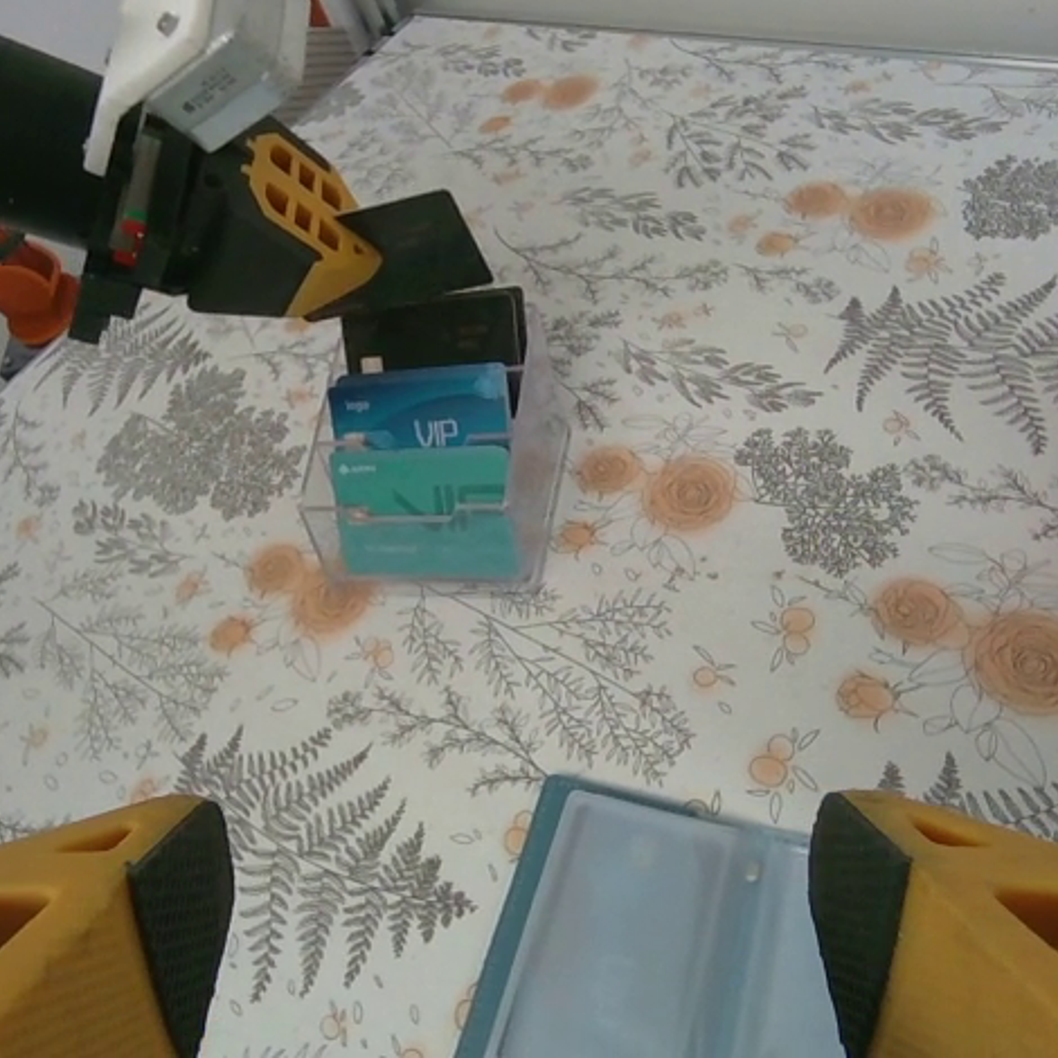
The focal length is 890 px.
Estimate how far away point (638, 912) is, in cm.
29.3
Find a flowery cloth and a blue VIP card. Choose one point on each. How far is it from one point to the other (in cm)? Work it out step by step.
Flowery cloth: pixel (825, 280), depth ≈ 44.1 cm
Blue VIP card: pixel (431, 406), depth ≈ 40.2 cm
Gap across the image ≈ 20.4 cm
Depth gap = 44.1 - 40.2 = 3.9 cm
Total distance = √(gap across the image² + depth gap²) = √(20.4² + 3.9²) = 20.8 cm
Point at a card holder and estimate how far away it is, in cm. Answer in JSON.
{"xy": [460, 516], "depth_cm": 38.5}
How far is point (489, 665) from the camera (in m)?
0.377
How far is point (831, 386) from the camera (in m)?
0.403
